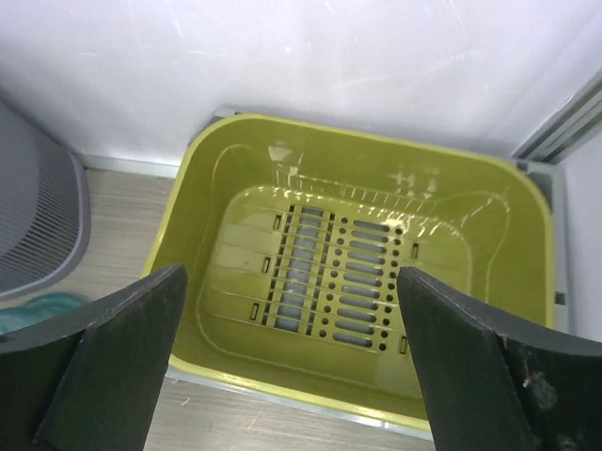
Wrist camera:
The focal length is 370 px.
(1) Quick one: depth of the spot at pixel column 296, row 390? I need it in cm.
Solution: 31.8 cm
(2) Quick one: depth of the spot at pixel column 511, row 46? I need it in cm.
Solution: 30.9 cm
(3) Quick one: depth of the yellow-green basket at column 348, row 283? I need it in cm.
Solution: 51.4 cm
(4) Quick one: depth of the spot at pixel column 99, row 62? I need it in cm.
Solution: 41.0 cm
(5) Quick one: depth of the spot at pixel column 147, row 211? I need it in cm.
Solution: 56.9 cm
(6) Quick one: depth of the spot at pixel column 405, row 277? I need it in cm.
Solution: 14.0 cm
